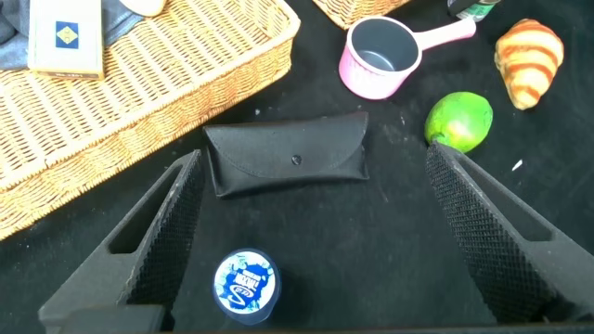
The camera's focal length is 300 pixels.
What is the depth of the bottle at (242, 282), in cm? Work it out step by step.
Physical span ≈ 4.7 cm
Edges: (216, 269), (277, 300)
Span in the image = √((277 - 216)² + (300 - 269)²) = 68 px
Distance = focal length · physical span / span in the image = 300 · 4.7 / 68 = 20.7 cm
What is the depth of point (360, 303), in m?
0.281
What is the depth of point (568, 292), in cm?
6.7
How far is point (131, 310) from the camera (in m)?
0.061
